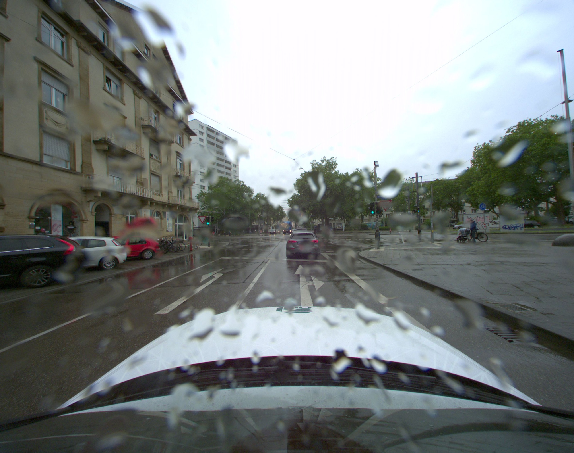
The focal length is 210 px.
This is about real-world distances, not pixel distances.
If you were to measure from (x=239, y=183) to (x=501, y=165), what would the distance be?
71.1 meters

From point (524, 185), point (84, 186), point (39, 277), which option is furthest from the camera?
point (524, 185)

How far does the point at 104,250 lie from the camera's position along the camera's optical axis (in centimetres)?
959

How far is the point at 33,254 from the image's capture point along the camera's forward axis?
6.83 meters

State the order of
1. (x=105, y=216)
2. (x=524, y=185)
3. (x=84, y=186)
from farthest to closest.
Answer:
(x=524, y=185) → (x=105, y=216) → (x=84, y=186)

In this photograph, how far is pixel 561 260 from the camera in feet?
21.9

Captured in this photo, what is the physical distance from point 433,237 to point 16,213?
25953mm

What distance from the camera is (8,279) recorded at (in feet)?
21.4

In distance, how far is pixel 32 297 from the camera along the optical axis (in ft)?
21.8

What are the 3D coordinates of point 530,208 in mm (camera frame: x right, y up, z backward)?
(63637, 4278, -57043)

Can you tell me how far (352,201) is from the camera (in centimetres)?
5350

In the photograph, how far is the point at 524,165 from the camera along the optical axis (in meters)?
46.7

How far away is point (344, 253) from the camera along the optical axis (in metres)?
12.7

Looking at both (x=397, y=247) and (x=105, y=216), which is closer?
(x=397, y=247)

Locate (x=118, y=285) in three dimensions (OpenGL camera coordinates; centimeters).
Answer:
(-787, -271, -981)

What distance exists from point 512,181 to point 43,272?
6028 cm

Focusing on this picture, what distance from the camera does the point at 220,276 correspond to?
7.31 meters

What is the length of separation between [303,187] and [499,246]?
154ft

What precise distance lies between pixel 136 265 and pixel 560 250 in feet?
62.1

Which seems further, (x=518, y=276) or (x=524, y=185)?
(x=524, y=185)

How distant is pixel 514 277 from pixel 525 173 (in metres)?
62.1

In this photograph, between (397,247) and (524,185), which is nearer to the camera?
(397,247)

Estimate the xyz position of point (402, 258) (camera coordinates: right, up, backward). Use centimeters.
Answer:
(472, -137, -905)
